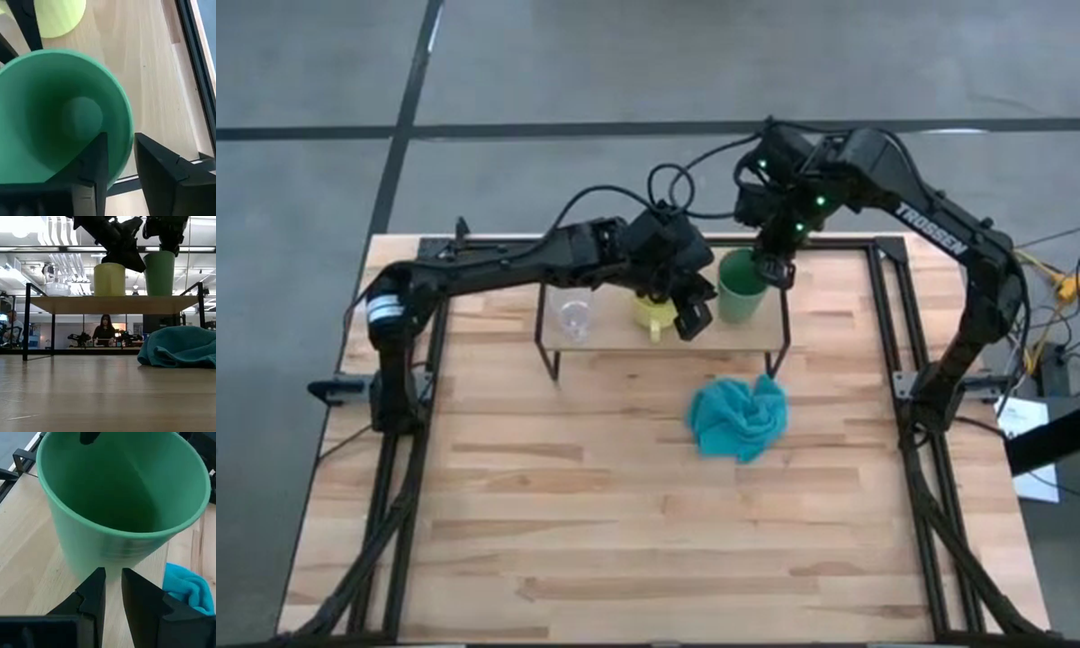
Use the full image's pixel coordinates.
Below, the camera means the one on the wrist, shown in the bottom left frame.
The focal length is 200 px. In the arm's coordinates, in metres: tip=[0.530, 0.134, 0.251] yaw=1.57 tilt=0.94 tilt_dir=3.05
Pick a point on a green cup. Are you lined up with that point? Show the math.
Green cup: at (125, 504)
Where the gripper would land if lowered straight down: (114, 575)
Offset right in the image ≈ 0.015 m
Offset up in the image ≈ 0.068 m
Image right, in the arm's axes = (cos(yaw), sin(yaw)) = (cos(1.57), sin(1.57)) = (0.001, 1.000)
Image up, in the arm's axes = (-sin(yaw), cos(yaw)) = (-1.000, 0.001)
Move = offset right · image right + offset up · image up = 0.015 · (0.001, 1.000) + 0.068 · (-1.000, 0.001) = (-0.068, 0.015) m
Target = tip + move = (0.530, 0.134) + (-0.068, 0.015) = (0.462, 0.149) m
Length of the move = √((-0.068)² + 0.015²) = 0.070 m
Lined up (within 0.02 m)? 0.070 ≥ 0.02, so no
